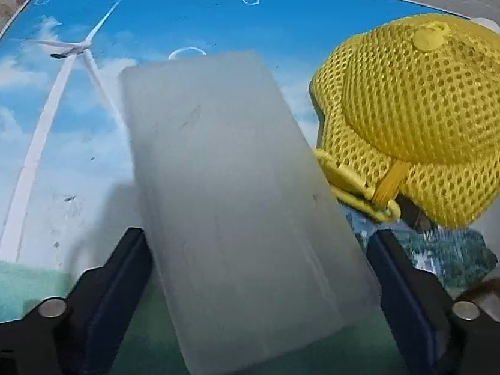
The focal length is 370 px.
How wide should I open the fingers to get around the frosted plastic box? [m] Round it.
Approximately 0.06m.

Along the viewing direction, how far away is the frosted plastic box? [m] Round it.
Approximately 0.11m.

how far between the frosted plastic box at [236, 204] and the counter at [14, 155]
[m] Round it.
Approximately 0.11m.

